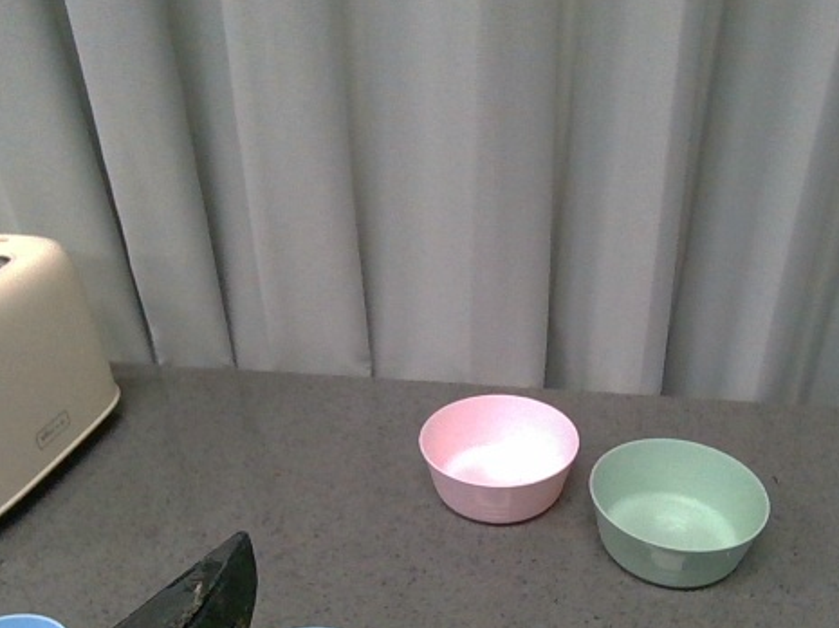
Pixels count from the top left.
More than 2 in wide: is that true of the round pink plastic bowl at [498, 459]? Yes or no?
yes
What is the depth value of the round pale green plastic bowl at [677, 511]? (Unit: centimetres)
52.7
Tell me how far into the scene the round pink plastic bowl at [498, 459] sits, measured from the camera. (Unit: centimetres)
58.8
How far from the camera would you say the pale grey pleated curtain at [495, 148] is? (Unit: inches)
22.5
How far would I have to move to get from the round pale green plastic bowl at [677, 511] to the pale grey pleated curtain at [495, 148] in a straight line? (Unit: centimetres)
31.5
